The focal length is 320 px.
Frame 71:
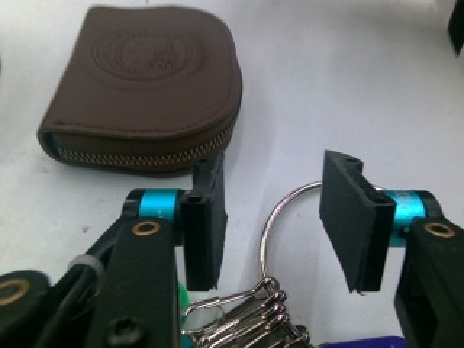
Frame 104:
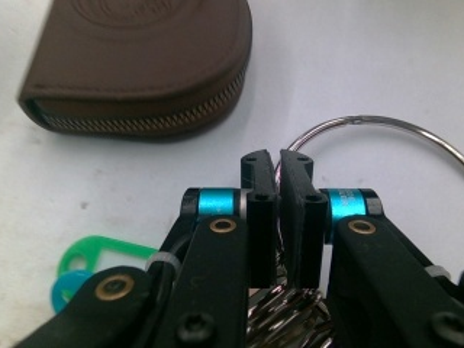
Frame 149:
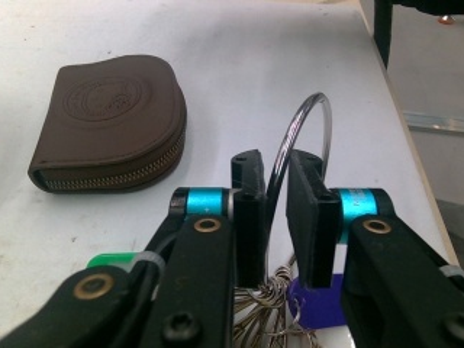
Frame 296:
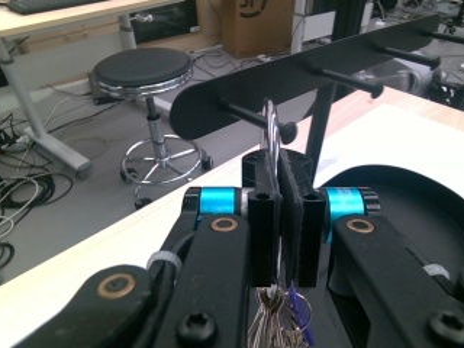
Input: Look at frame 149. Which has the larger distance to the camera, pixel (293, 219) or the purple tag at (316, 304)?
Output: purple tag at (316, 304)
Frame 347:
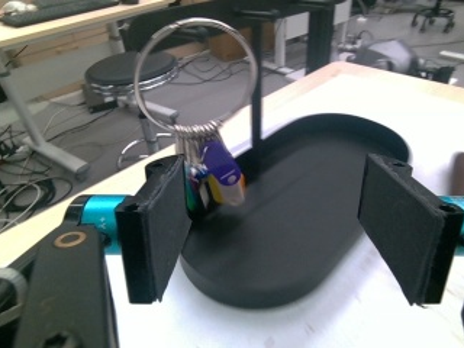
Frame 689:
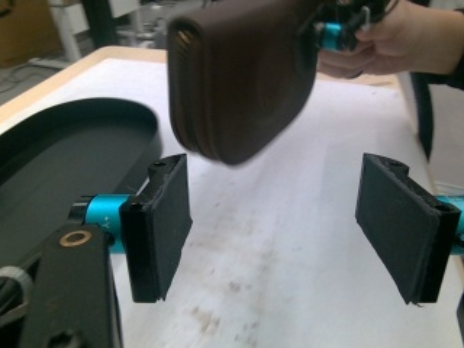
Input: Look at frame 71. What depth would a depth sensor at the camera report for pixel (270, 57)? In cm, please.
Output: 21.2
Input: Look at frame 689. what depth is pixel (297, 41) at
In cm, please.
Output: 17.1
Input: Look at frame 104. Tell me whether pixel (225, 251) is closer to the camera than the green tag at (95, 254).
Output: yep
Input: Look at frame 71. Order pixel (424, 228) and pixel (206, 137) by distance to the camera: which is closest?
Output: pixel (424, 228)
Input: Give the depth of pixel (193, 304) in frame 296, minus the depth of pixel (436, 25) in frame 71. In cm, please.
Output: -20.9
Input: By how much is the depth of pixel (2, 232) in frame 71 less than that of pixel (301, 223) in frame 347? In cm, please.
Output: 18.1
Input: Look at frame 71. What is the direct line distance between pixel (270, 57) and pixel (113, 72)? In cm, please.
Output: 10.7
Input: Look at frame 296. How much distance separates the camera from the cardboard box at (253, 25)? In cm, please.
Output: 228.9
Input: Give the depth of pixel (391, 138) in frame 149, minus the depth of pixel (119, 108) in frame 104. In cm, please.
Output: 10.2
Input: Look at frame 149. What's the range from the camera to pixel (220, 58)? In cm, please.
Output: 27.8
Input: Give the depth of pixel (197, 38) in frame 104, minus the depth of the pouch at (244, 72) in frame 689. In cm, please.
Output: -2.5
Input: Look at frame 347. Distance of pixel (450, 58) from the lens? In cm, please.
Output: 220.6
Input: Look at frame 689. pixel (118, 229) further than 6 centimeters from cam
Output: yep
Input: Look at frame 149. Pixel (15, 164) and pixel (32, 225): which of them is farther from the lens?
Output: pixel (15, 164)
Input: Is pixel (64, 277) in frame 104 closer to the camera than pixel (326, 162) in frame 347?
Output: yep
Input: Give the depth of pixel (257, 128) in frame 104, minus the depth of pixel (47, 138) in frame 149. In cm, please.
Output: -4.9
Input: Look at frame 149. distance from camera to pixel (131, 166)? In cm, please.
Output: 17.3
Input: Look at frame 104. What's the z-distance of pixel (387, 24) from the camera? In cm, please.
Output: 16.4
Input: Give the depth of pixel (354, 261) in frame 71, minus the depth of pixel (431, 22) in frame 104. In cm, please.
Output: -8.3
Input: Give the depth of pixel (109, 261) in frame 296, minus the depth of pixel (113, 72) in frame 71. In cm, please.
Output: 15.9
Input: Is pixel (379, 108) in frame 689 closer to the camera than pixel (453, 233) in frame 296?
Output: nope
